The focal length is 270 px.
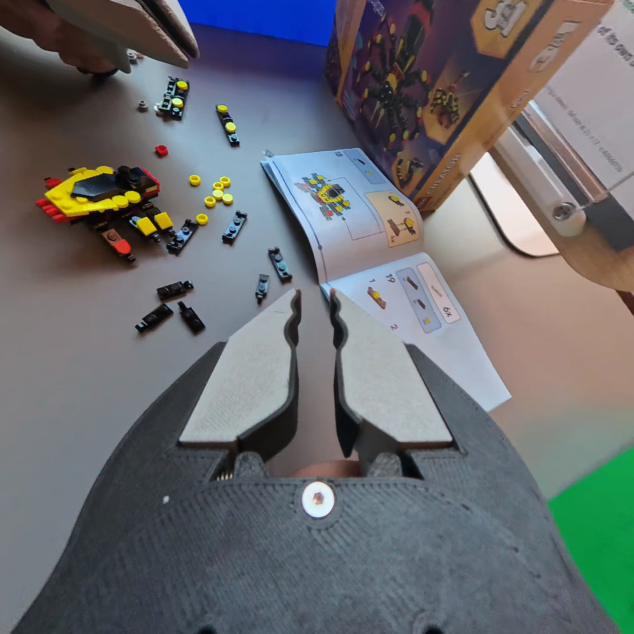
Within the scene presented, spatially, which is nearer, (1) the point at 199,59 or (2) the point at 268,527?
(2) the point at 268,527

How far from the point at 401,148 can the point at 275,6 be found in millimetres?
218

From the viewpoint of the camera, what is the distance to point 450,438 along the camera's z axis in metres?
0.065

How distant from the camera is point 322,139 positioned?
26.0 cm

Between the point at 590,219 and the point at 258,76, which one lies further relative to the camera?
the point at 258,76

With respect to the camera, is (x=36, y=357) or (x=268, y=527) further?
(x=36, y=357)

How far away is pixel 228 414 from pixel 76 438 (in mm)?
131

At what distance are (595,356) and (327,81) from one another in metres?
0.377

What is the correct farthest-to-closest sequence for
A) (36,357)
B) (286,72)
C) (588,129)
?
(286,72), (588,129), (36,357)

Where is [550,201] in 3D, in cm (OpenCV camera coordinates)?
(15.9, -7.9, 18.1)

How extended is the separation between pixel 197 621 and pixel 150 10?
23.6 centimetres

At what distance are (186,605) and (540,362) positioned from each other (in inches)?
10.72

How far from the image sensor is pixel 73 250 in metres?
0.174

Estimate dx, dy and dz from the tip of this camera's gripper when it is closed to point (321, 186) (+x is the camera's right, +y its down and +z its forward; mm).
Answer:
(4, -95, 69)

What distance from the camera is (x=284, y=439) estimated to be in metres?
0.074

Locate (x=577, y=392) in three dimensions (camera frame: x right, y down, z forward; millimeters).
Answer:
(212, 61, 216)

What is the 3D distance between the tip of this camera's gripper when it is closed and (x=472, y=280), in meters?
0.162

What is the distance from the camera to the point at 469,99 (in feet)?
0.530

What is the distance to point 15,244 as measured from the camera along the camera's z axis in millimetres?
168

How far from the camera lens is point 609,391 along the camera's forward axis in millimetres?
223

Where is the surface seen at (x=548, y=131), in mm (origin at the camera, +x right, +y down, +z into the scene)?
(165, -132, 189)

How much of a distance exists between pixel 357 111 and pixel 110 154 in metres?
0.217

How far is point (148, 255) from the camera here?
18.3 centimetres

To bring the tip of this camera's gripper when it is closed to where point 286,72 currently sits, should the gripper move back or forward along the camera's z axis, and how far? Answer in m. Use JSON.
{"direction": "forward", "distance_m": 0.131}

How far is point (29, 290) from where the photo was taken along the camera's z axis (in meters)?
0.160

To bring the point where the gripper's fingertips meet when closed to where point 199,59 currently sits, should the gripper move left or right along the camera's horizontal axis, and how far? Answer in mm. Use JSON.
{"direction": "left", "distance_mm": 115}

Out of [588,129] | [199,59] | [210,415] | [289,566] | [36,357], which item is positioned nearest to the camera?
[289,566]
